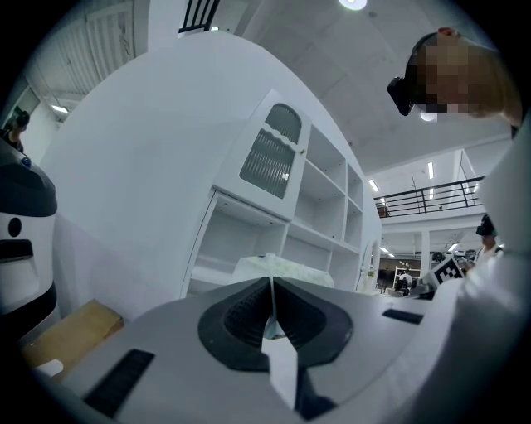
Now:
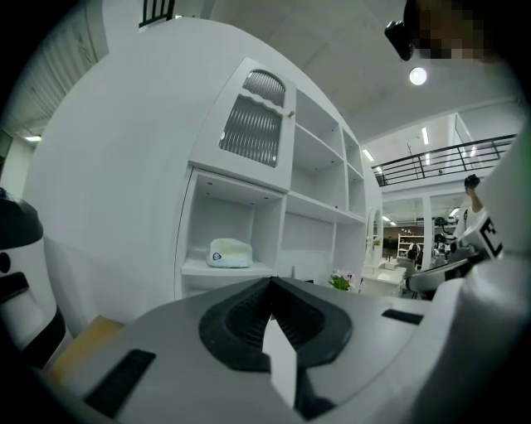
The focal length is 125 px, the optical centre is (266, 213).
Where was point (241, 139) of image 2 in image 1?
[258, 171]
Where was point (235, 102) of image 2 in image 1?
[257, 136]
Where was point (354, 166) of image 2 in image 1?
[355, 200]
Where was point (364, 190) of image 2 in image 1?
[362, 223]
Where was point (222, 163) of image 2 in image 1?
[240, 191]
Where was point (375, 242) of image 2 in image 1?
[369, 272]
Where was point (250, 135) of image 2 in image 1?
[266, 168]
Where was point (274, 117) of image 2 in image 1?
[288, 152]
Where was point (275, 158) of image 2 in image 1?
[283, 190]
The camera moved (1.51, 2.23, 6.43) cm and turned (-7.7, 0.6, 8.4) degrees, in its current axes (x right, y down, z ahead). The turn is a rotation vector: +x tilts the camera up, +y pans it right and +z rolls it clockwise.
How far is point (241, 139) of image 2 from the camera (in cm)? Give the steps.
In image 1: (258, 171)
Lens distortion: too large to triangulate
Depth ~ 32.6 cm
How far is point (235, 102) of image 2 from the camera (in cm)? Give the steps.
In image 1: (257, 136)
Lens distortion: too large to triangulate
Depth ~ 32.0 cm
